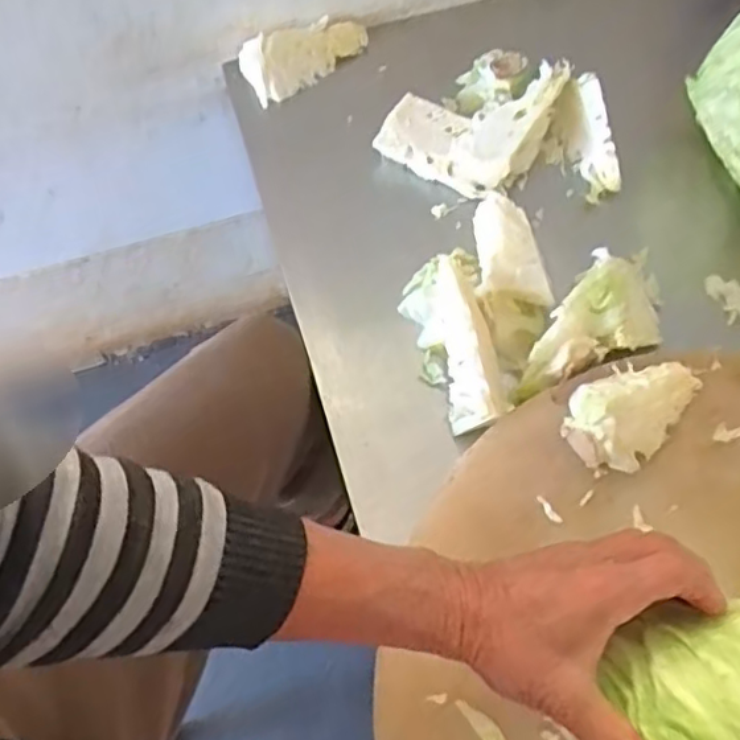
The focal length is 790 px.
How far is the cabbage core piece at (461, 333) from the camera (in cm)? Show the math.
Endpoints: (429, 261), (474, 431)
Real size ≈ 11.9 cm
Size in pixels = √((474 − 429)² + (431 − 261)²) = 176 px
Distance = focal length × real size ÷ size in pixels = 790 × 11.9 ÷ 176 = 53.4 cm
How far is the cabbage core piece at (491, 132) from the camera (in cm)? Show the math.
Endpoints: (373, 141), (559, 96)
Real size ≈ 14.9 cm
Size in pixels = √((559 − 373)² + (141 − 96)²) = 191 px
Distance = focal length × real size ÷ size in pixels = 790 × 14.9 ÷ 191 = 61.6 cm
